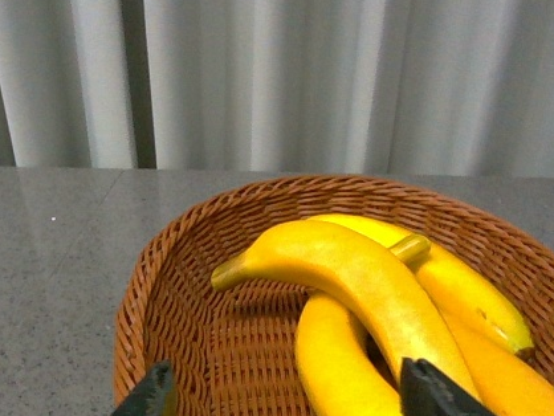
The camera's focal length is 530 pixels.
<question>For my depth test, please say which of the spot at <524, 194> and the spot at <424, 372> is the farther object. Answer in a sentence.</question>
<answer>Between the spot at <524, 194> and the spot at <424, 372>, the greater distance from the camera belongs to the spot at <524, 194>.</answer>
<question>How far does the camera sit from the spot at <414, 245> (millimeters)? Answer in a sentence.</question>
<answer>The range from the camera to the spot at <414, 245> is 346 mm.</answer>
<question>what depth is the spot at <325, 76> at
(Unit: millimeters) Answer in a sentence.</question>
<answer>The camera's distance to the spot at <325, 76> comes out to 638 mm.</answer>
